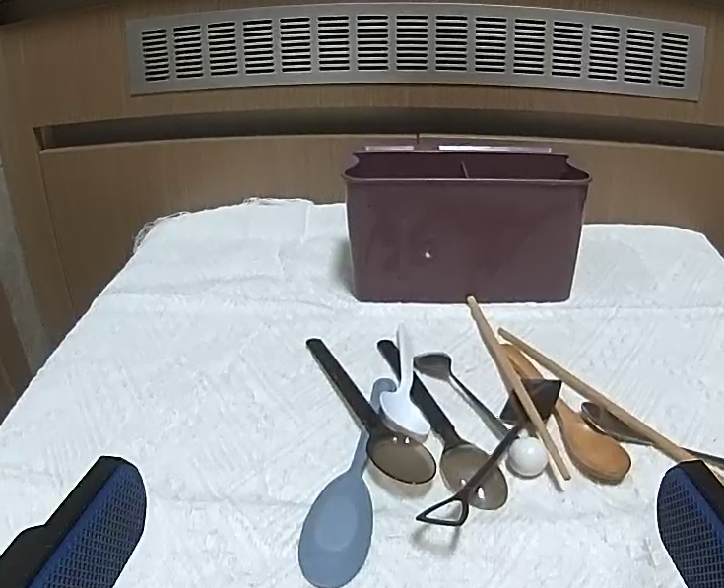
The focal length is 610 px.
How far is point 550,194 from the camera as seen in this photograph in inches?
16.96

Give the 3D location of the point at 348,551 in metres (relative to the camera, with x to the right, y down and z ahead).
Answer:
(-0.008, 0.121, 0.268)

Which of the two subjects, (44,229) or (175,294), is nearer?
(175,294)

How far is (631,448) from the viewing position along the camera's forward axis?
0.327 meters

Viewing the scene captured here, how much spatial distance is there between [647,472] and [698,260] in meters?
0.308

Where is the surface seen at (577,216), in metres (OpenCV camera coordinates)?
(0.165, -0.059, 0.442)

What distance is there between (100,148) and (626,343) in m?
0.570

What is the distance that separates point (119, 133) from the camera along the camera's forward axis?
2.037 ft

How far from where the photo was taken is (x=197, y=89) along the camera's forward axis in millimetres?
585

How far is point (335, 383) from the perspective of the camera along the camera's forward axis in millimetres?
393

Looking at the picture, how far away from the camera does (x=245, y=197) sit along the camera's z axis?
64.0 cm

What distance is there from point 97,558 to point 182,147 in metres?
0.585

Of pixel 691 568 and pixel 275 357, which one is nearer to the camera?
pixel 691 568

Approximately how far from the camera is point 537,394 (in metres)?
0.360

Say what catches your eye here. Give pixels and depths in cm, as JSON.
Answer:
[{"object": "dark purple divided holder", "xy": [463, 234], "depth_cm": 45.1}, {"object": "grey-blue spoon", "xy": [335, 531], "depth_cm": 27.5}, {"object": "wooden spoon", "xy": [594, 451], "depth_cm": 31.9}, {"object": "white spoon", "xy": [405, 403], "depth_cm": 36.8}, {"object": "white cloth", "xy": [221, 362], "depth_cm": 41.8}]

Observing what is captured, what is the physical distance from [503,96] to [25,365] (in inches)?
26.15

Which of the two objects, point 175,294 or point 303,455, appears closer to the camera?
point 303,455

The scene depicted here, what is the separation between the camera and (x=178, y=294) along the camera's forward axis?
50.3cm
